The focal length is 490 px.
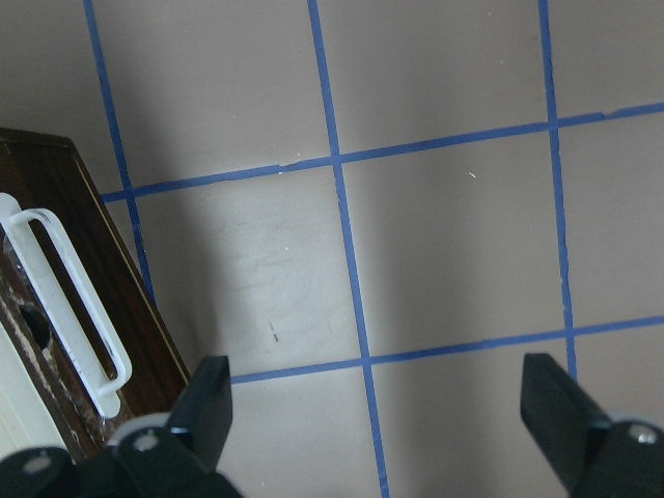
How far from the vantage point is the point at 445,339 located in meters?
0.568

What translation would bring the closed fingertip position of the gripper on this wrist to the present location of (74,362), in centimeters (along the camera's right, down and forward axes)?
(-22.6, 5.5, 23.2)

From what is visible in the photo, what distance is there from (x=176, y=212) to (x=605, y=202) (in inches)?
18.83

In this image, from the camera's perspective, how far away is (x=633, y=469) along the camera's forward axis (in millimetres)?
88

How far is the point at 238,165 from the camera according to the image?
0.538m

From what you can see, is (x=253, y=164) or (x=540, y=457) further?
(x=540, y=457)

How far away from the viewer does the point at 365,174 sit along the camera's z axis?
0.537 metres

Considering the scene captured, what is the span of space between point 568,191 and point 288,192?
1.013 ft

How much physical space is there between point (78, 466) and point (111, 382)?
13.47 inches

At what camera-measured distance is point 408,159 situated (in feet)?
1.750

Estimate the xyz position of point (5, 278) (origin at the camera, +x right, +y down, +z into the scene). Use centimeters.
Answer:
(-25.2, 2.4, 36.4)

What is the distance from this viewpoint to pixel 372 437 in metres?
0.591

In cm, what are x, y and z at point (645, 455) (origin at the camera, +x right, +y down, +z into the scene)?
(5.8, 4.0, 9.2)

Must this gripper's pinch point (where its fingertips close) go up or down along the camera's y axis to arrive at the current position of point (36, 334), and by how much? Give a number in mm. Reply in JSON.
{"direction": "down", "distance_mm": 29}

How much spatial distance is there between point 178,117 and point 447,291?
0.357 m

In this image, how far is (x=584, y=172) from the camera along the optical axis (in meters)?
0.532

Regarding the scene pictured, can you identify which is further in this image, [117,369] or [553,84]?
[553,84]

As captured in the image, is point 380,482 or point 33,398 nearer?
point 33,398

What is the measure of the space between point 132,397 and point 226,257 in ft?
0.580

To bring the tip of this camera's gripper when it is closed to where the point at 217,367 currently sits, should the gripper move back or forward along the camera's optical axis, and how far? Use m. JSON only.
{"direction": "back", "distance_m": 0.023}

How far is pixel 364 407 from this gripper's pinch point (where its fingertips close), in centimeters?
45.3

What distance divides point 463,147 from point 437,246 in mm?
112

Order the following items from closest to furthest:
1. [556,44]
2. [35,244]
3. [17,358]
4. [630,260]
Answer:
1. [17,358]
2. [35,244]
3. [556,44]
4. [630,260]

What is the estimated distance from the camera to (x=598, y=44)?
1.670 feet

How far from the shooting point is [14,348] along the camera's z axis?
0.348 m

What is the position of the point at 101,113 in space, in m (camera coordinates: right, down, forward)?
(-0.262, -0.146, 0.530)

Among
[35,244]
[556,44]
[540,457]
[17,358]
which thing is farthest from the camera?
[540,457]
